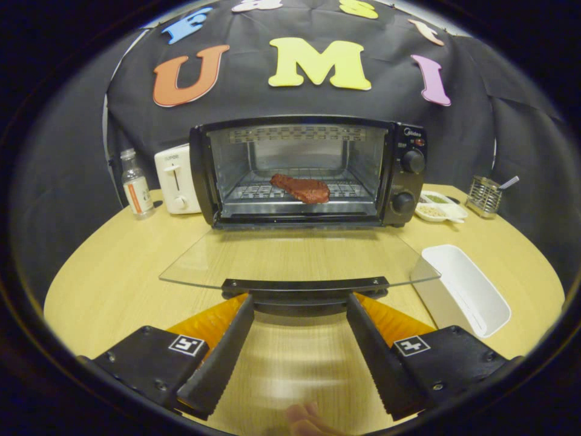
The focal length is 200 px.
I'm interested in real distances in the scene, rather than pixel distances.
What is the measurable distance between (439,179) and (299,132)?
2.403 ft

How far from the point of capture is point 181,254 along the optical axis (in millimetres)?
273

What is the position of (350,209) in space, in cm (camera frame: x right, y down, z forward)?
(9.7, -1.5, 30.7)

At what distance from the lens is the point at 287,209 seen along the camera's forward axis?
1.020 feet

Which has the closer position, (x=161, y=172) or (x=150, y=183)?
(x=161, y=172)

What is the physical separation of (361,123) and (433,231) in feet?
0.876

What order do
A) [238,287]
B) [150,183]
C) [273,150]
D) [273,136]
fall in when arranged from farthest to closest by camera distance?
1. [150,183]
2. [273,150]
3. [273,136]
4. [238,287]

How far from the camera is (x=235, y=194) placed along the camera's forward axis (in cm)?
34.2

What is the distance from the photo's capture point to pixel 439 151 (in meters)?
0.585

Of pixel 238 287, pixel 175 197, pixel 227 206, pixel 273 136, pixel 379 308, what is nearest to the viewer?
pixel 379 308

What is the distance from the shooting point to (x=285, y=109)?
1.796 feet

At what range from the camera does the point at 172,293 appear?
0.651 ft

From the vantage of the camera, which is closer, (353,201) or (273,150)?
(353,201)

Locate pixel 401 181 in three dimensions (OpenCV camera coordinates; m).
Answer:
(0.165, -0.064, 0.254)

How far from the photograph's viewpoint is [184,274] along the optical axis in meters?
0.231

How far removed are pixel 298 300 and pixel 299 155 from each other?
0.407m

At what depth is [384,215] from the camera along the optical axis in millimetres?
288

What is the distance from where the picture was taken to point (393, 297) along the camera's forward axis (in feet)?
0.615

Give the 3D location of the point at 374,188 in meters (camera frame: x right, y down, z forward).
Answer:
(0.137, -0.056, 0.295)

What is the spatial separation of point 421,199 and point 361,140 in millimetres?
254

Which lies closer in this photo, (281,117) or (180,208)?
(281,117)

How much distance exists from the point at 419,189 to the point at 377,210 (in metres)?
0.083

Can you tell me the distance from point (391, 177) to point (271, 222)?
0.202m
